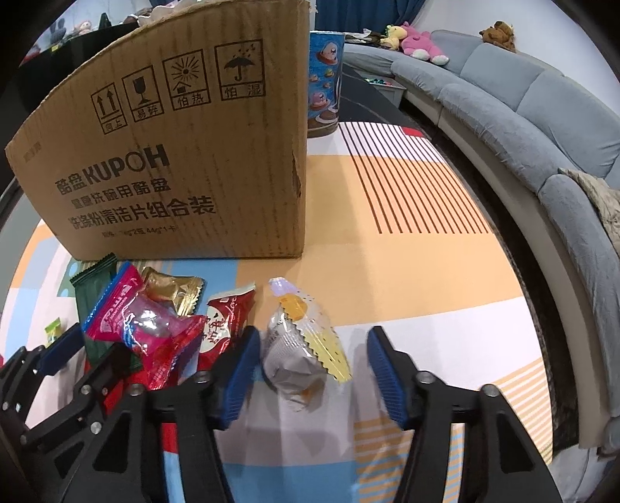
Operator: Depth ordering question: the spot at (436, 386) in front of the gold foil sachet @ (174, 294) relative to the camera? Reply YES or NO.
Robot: YES.
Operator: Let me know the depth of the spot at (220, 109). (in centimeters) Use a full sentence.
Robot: In this image, the depth of the spot at (220, 109) is roughly 7.1 cm.
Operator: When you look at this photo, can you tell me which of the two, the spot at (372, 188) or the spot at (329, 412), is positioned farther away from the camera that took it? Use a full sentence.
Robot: Depth comparison of the spot at (372, 188) and the spot at (329, 412): the farther is the spot at (372, 188).
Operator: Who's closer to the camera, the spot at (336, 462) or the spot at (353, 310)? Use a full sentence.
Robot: Between the spot at (336, 462) and the spot at (353, 310), the lens is nearest to the spot at (336, 462).
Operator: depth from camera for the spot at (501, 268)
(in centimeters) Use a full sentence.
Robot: The scene depth at the spot at (501, 268) is 16.9 cm.
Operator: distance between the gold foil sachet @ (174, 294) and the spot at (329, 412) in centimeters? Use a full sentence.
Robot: The direct distance between the gold foil sachet @ (174, 294) and the spot at (329, 412) works out to 12.0 cm.
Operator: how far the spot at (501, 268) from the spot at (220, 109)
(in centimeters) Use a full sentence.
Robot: The distance of the spot at (501, 268) from the spot at (220, 109) is about 23.6 cm.
